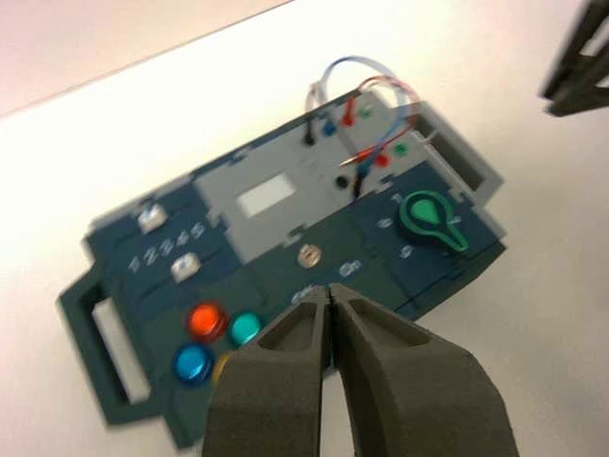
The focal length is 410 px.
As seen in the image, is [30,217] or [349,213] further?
[30,217]

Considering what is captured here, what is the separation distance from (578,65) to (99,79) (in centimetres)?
54.9

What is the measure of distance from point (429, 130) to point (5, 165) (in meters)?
0.501

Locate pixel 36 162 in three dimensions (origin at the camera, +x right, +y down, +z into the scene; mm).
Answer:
(-329, -81, 499)

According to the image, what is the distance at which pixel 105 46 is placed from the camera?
0.579 metres

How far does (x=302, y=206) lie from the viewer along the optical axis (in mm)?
372

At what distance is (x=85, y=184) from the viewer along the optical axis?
0.484 m

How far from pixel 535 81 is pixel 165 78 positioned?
1.646 feet

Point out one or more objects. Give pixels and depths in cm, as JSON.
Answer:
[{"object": "pale rectangular panel", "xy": [265, 195], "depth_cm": 37.7}]

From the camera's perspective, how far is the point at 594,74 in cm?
24.7

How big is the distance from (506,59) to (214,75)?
40.5 centimetres

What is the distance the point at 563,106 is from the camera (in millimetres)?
267

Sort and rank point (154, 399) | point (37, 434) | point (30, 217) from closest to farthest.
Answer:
1. point (154, 399)
2. point (37, 434)
3. point (30, 217)

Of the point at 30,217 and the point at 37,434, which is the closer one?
the point at 37,434

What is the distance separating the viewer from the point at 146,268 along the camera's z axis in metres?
0.350

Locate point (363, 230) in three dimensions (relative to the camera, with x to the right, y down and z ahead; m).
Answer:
(0.051, 0.002, 0.362)

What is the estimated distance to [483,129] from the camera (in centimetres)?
52.2

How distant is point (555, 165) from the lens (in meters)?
0.501
